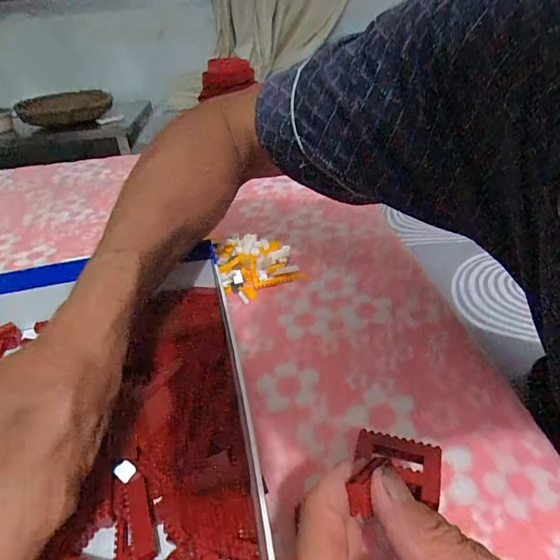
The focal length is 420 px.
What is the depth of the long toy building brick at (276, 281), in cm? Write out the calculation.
Edges: (254, 286), (305, 274)
Real span ≈ 4.9 cm
Span in the image = √((305 − 254)² + (286 − 274)²) = 52 px
Depth = focal length × real span / span in the image = 420 × 4.9 / 52 = 39.6 cm
